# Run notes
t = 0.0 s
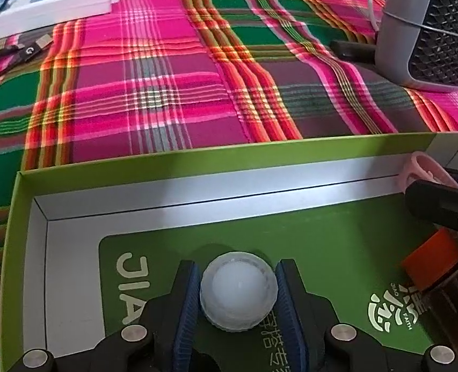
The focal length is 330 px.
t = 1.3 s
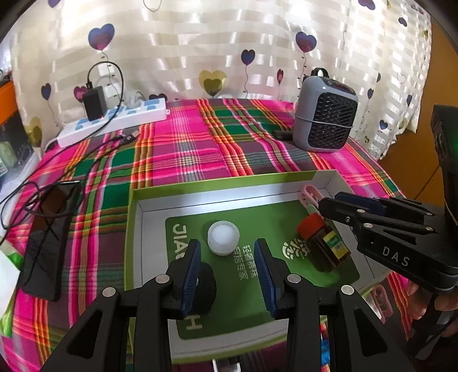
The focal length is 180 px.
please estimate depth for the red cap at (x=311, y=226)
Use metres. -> 0.154m
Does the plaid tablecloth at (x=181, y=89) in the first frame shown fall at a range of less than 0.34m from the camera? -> yes
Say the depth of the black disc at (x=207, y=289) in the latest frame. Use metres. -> 0.121m
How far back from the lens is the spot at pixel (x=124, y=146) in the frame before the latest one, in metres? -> 0.168m
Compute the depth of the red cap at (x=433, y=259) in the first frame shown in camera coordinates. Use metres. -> 0.115m
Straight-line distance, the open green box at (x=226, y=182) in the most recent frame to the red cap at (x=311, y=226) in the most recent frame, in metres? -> 0.091m
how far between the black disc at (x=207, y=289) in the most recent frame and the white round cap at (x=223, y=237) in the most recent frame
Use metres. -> 0.045m
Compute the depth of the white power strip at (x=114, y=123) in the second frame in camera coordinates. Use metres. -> 0.289m
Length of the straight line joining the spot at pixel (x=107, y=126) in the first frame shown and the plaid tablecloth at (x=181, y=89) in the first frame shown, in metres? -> 0.054m
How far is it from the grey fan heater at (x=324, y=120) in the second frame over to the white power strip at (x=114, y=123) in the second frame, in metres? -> 0.372m
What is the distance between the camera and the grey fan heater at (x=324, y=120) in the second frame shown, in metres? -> 0.243m
